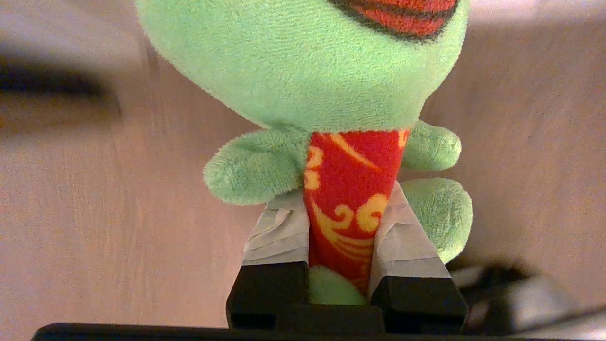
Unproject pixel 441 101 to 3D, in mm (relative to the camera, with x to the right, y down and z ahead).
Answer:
(319, -170, 712)

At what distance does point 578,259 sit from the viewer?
78.1 centimetres

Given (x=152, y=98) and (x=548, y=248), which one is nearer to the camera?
(x=152, y=98)

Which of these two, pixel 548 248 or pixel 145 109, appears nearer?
pixel 145 109

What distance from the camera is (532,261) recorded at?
782mm

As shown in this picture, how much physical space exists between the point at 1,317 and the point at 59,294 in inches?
4.71

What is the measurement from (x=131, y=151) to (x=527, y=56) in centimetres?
91.7

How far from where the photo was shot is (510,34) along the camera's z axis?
0.714 m

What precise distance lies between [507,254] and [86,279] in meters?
0.990

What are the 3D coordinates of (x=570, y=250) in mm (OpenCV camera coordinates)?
(678, 195, 776)

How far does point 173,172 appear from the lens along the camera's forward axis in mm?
628

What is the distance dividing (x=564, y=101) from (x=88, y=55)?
0.996 meters

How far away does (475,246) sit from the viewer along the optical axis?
77.1cm

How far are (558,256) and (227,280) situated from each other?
825 mm

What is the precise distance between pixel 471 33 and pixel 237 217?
25.60 inches

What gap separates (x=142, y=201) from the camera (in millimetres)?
628

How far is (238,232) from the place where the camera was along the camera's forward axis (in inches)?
26.70

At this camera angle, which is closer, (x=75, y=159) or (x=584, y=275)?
(x=75, y=159)

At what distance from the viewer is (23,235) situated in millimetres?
602

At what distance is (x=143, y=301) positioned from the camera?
2.215ft

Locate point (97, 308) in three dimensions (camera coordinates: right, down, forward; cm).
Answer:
(-45.1, 29.2, 66.1)
